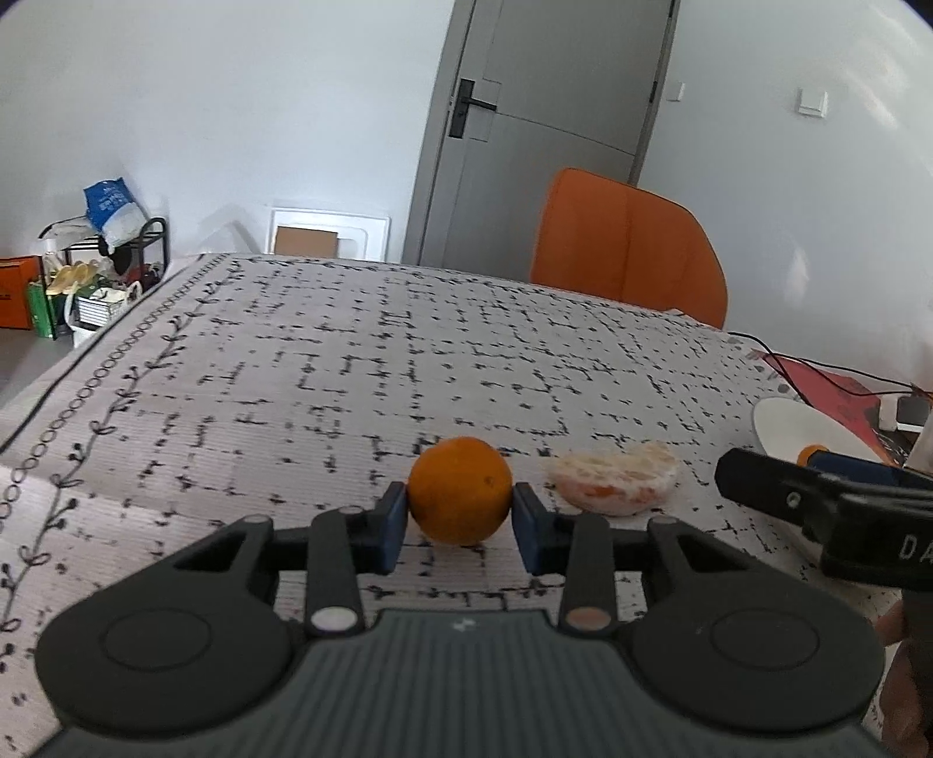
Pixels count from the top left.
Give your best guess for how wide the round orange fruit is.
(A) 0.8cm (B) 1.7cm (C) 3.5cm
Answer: C
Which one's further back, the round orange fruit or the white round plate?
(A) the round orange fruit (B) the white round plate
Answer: B
